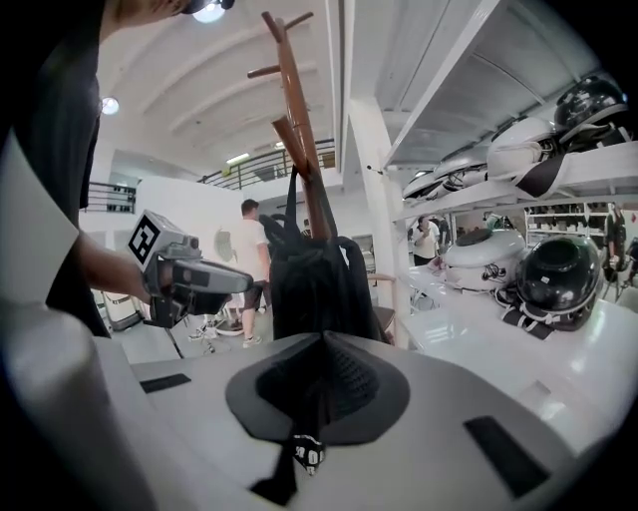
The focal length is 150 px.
Prompt: I'd like to know which is nearer the camera: the point at column 421, row 152 or the point at column 409, row 315.
[A] the point at column 409, row 315
[B] the point at column 421, row 152
Response: [B] the point at column 421, row 152

Prompt: What's the distance from my viewpoint to the point at column 342, row 208?
[A] 4.45m
[B] 8.31m
Response: [A] 4.45m

Prompt: What's the range from the camera to the point at column 445, row 341?
[A] 1.34m
[B] 0.79m
Response: [B] 0.79m

Prompt: Checking: how far is the point at column 307, row 126 from my camera right now?
[A] 0.44m
[B] 0.21m
[C] 0.93m
Response: [B] 0.21m

Prompt: What's the camera depth reading for the point at column 408, row 316?
[A] 2.68m
[B] 0.57m
[C] 1.24m
Response: [C] 1.24m

